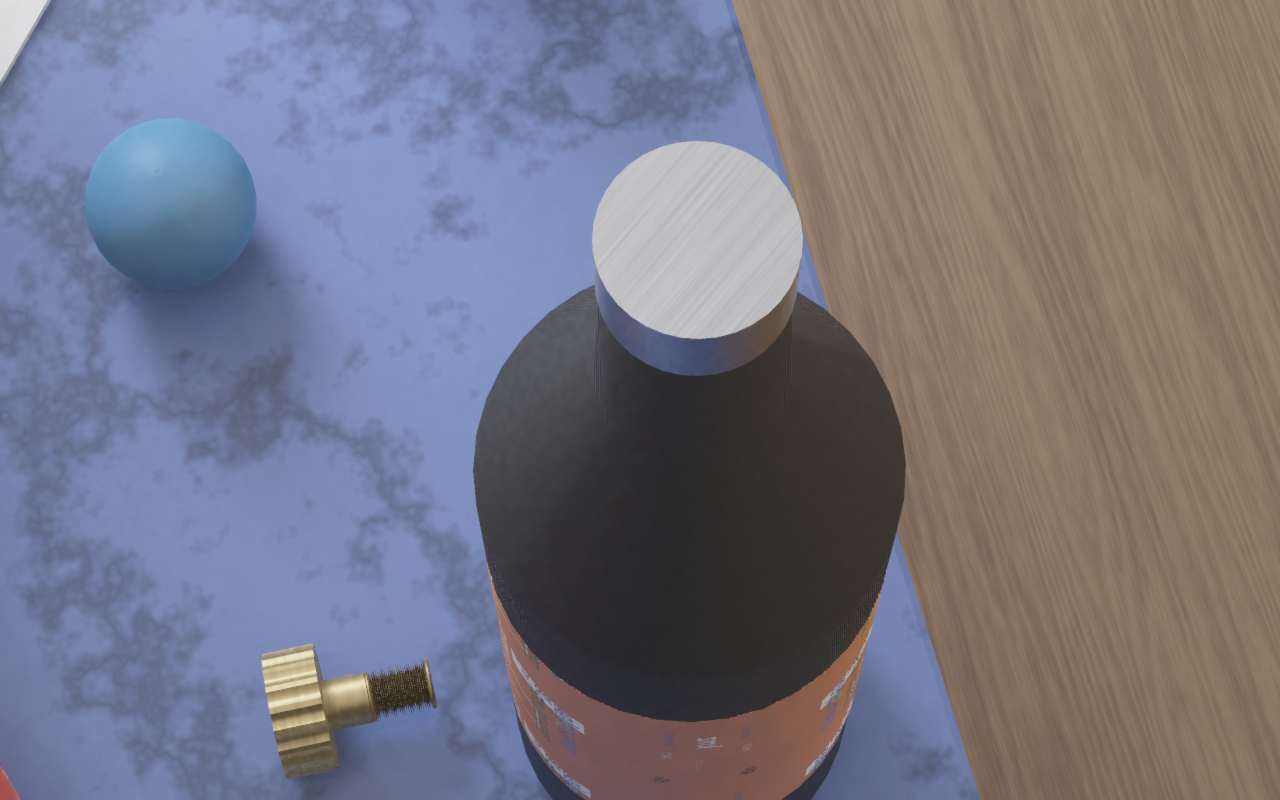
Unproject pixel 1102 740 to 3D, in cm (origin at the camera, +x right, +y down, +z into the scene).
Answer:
(21.3, 15.7, 152.3)

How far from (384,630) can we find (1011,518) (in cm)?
82.6

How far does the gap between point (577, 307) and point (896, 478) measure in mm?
63

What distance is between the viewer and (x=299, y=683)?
2.394 ft

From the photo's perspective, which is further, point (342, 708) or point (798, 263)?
point (342, 708)

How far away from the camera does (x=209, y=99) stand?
80.2cm

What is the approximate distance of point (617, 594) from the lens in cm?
55.5

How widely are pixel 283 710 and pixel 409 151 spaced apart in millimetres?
148

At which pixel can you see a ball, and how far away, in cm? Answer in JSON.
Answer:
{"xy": [170, 203], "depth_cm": 75.3}

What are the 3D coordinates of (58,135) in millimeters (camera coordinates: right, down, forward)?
(-141, -64, 800)

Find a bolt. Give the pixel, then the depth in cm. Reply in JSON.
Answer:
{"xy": [331, 705], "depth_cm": 73.7}

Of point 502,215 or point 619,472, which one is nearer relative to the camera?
point 619,472

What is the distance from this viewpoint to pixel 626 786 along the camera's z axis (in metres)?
0.672

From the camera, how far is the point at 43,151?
2.620ft

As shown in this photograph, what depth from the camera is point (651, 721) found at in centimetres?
60.5

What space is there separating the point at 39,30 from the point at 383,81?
86 mm

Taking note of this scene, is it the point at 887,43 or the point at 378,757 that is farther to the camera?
the point at 887,43

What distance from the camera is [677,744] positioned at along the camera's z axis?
0.623 m

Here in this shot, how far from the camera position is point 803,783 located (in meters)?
0.713
